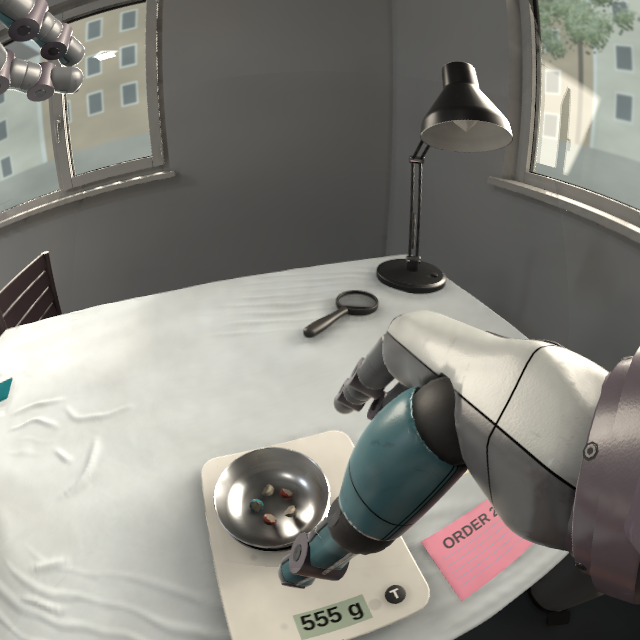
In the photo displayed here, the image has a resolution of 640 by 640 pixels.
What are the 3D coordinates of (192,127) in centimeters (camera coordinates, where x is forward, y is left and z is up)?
(131.0, 64.6, 97.6)

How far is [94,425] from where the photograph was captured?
0.35 meters

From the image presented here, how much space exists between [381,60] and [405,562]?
2.09 m

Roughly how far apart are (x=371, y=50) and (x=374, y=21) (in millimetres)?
207

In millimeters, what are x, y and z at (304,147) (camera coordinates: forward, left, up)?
(1556, 85, 944)

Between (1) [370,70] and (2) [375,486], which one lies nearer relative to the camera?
(2) [375,486]

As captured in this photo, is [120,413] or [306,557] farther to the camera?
[120,413]

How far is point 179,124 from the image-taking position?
1.28 meters

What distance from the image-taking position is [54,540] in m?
0.20

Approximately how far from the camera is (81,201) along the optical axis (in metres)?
1.27

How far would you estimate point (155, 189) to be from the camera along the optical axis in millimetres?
1409

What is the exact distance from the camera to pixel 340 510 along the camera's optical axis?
0.348 ft

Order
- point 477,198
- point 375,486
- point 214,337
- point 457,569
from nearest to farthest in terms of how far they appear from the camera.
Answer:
point 375,486, point 457,569, point 214,337, point 477,198

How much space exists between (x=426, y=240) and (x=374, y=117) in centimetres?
79.4

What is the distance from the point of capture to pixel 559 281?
2.898 ft

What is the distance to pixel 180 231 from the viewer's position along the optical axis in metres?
1.57

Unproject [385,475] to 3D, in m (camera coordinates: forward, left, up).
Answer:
(0.090, -0.021, -0.049)

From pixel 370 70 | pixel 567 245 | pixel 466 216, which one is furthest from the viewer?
pixel 370 70

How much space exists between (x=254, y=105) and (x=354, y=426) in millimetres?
1623

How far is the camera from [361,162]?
1698 mm

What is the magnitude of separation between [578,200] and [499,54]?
64.6 cm

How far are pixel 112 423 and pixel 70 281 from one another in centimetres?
165.6

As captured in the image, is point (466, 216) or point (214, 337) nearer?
point (214, 337)
